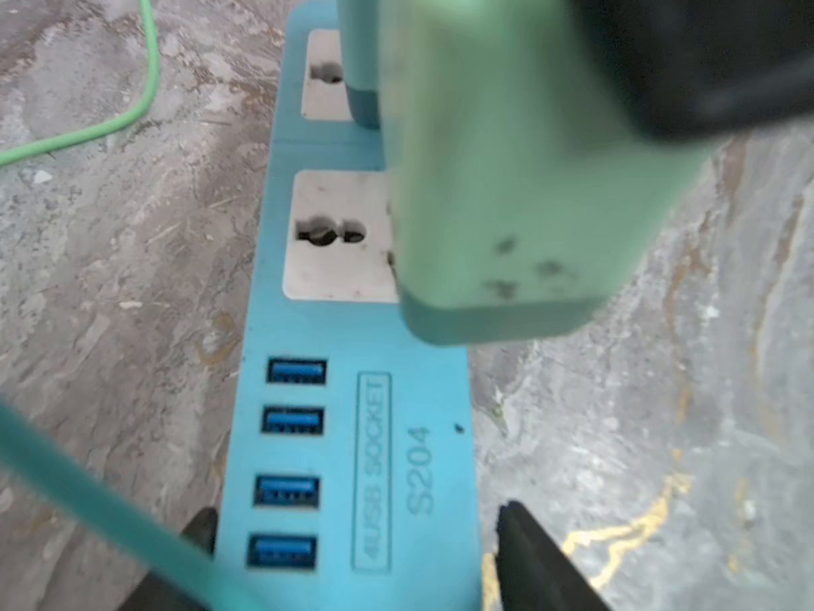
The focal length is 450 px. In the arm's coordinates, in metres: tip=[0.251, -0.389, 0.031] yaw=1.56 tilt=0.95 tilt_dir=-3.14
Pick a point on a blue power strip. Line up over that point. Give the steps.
Blue power strip: pixel (349, 454)
Going straight down, the gripper lands at: (361, 521)
Gap right in the image ≈ -0.002 m
Gap up in the image ≈ 0.011 m
Image right, in the arm's axes = (cos(yaw), sin(yaw)) = (cos(1.56), sin(1.56)) = (0.011, 1.000)
Image up, in the arm's axes = (-sin(yaw), cos(yaw)) = (-1.000, 0.011)
Move = gap right × image right + gap up × image up = -0.002 × (0.011, 1.000) + 0.011 × (-1.000, 0.011) = (-0.011, -0.002) m
Target = tip + move = (0.251, -0.389) + (-0.011, -0.002) = (0.240, -0.391) m
Length of the move = √((-0.011)² + (-0.002)²) = 0.011 m
Already lined up (within 0.02 m)? 0.011 < 0.02, so yes
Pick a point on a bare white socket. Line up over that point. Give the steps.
Bare white socket: pixel (330, 236)
Going straight down, the gripper lands at: (361, 521)
Gap right in the image ≈ -0.008 m
Gap up in the image ≈ 0.056 m
Image right, in the arm's axes = (cos(yaw), sin(yaw)) = (cos(1.56), sin(1.56)) = (0.011, 1.000)
Image up, in the arm's axes = (-sin(yaw), cos(yaw)) = (-1.000, 0.011)
Move = gap right × image right + gap up × image up = -0.008 × (0.011, 1.000) + 0.056 × (-1.000, 0.011) = (-0.056, -0.007) m
Target = tip + move = (0.251, -0.389) + (-0.056, -0.007) = (0.195, -0.396) m
Length of the move = √((-0.056)² + (-0.007)²) = 0.056 m
Already lined up (within 0.02 m)? 0.056 ≥ 0.02, so no
